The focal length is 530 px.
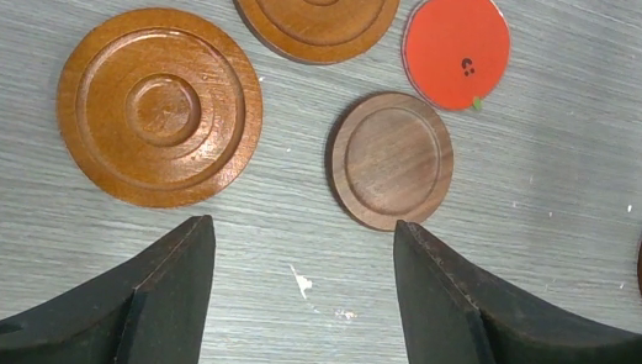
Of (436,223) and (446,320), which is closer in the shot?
(446,320)

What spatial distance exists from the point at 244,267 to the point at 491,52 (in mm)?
222

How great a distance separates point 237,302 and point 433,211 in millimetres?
141

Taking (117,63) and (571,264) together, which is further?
(571,264)

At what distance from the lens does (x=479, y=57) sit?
14.42 inches

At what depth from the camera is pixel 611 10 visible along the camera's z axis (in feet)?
1.342

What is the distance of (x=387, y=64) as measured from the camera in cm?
34.4

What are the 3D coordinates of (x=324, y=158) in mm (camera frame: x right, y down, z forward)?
(2, -15, 333)

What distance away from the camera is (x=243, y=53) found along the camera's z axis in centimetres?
30.0

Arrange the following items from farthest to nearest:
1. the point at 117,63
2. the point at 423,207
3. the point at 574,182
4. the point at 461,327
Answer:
1. the point at 574,182
2. the point at 423,207
3. the point at 117,63
4. the point at 461,327

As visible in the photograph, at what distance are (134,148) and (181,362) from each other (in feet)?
0.642

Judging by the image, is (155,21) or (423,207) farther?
(423,207)

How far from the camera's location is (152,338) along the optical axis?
0.091m

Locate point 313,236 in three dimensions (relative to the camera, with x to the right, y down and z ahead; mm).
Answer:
(-5, 33, 334)

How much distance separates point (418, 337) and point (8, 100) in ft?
0.818

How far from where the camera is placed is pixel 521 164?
38.8 centimetres

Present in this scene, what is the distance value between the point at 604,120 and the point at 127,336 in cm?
42.2

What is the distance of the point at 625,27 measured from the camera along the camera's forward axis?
416mm

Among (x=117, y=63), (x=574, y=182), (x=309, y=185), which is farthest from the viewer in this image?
(x=574, y=182)

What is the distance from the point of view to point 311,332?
1.105ft

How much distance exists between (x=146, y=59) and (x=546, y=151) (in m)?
0.287

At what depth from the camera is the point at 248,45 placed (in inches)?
12.24

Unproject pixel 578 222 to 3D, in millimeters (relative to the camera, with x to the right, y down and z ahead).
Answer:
(197, 31, 410)
